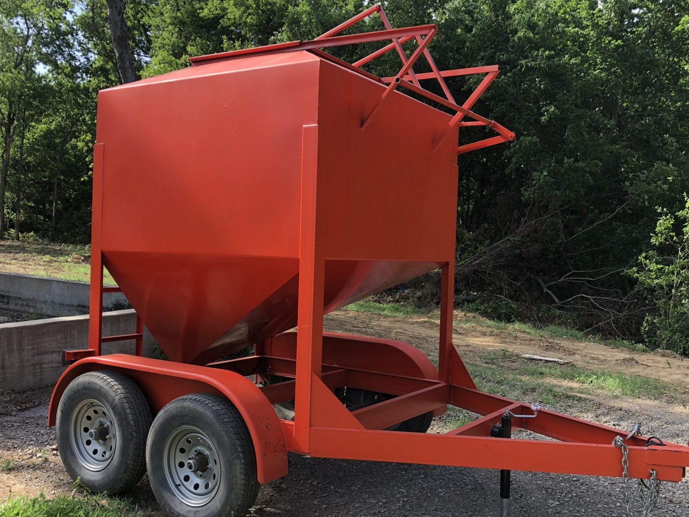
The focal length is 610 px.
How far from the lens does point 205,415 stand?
362 cm

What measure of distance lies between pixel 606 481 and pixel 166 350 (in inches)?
148

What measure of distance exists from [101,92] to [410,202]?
2487mm

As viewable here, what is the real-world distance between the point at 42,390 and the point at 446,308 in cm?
456

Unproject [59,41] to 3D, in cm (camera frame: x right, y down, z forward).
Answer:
(-1400, -1066, 2972)

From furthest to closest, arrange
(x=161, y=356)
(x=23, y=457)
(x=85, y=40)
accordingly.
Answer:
(x=85, y=40) > (x=161, y=356) > (x=23, y=457)

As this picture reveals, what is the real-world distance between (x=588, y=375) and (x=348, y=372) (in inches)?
191

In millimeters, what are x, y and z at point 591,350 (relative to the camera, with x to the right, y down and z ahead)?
(4585, 1717, 11325)

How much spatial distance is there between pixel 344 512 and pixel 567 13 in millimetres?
18294

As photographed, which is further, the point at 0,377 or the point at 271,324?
the point at 0,377

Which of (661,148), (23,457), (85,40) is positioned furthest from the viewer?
(85,40)

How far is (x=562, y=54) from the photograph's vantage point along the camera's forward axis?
17923 mm

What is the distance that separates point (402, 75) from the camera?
3832 mm

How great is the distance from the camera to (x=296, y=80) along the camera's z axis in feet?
12.2

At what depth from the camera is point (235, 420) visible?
11.8 feet

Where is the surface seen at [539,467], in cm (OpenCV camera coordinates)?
(107, 115, 334)

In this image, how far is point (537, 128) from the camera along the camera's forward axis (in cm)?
1788

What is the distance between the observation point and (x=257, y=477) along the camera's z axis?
3.53 metres

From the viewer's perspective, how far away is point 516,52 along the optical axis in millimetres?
17621

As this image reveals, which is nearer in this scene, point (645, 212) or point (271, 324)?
point (271, 324)

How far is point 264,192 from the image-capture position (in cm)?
386

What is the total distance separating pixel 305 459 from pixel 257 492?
5.43ft

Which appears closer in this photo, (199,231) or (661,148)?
(199,231)
